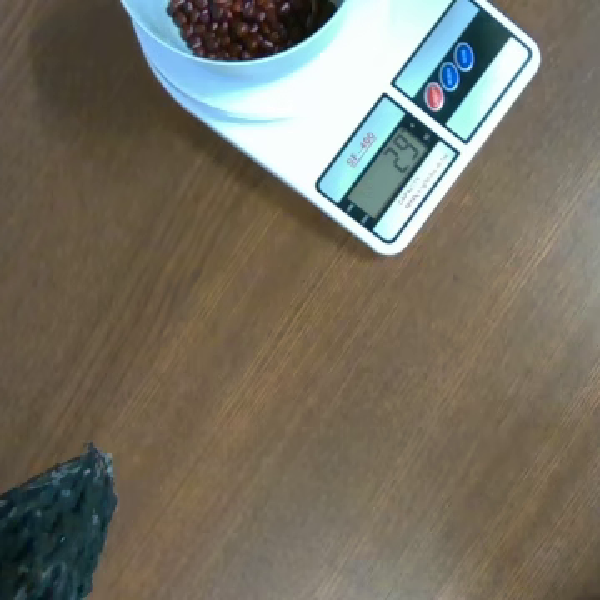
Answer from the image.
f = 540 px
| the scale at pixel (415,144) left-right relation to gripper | Right. |
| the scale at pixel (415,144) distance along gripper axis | 24.8 centimetres. |
